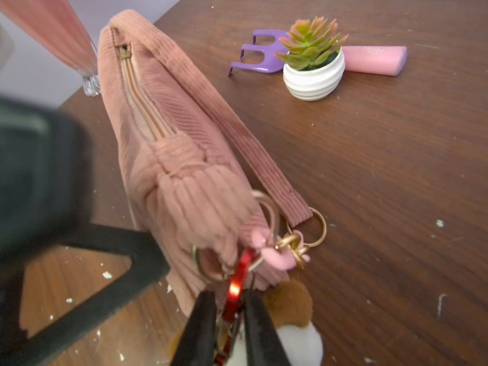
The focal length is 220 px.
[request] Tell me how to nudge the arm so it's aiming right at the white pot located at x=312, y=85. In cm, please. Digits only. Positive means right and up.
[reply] [9.5, 6.4]
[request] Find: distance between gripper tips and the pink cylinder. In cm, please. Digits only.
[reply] 27.3
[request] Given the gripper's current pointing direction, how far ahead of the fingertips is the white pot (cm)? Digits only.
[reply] 18.6
